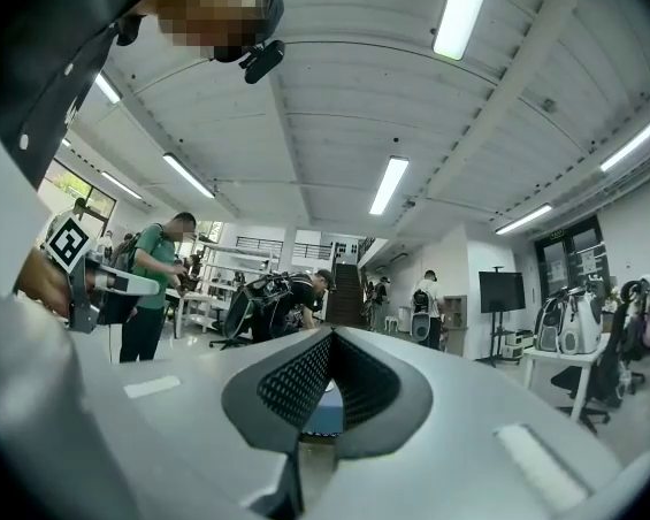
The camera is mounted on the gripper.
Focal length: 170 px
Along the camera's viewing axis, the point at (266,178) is 2.66 metres out.
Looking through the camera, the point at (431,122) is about 1.25 metres away.
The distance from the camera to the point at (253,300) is 1.41 metres.
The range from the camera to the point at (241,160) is 2.25 metres.
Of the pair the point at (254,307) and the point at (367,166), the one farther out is the point at (367,166).
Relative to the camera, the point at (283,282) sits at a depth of 1.55 metres.
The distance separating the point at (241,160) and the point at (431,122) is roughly 2.55 metres.
